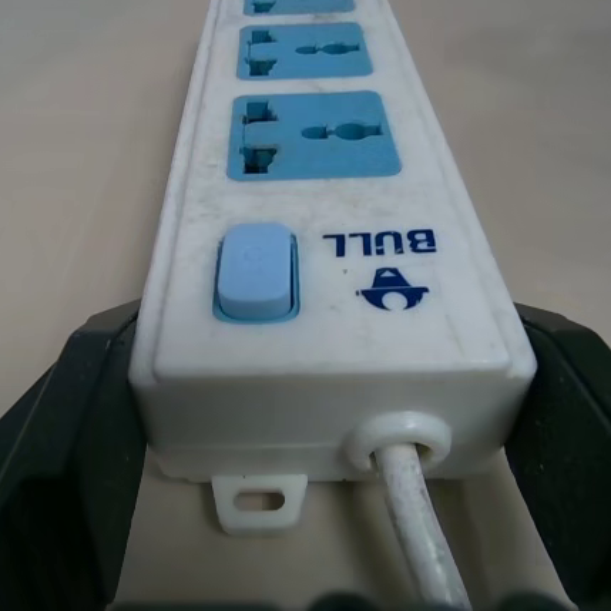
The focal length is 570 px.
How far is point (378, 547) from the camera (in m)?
0.095
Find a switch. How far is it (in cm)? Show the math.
Pixel: (257, 269)
Opposite edges: (218, 272), (295, 272)
Size in the image = 295 - 218 = 77 px
Actual size ≈ 1.1 cm
Depth = focal length × actual size / size in the image = 570 × 1.1 / 77 = 8.1 cm
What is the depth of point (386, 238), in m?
0.091
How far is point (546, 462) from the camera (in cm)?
7.5
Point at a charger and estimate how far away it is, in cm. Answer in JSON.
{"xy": [329, 333], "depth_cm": 7.8}
